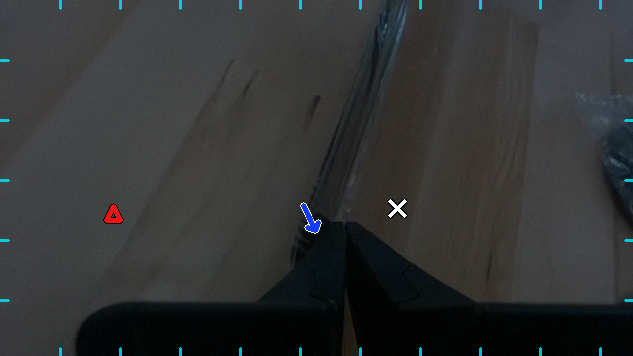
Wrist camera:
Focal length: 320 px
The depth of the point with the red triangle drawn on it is 96 millimeters.
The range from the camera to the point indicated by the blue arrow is 107 millimeters.
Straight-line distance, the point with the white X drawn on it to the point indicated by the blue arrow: 31 millimeters.
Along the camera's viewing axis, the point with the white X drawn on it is 115 millimeters out.
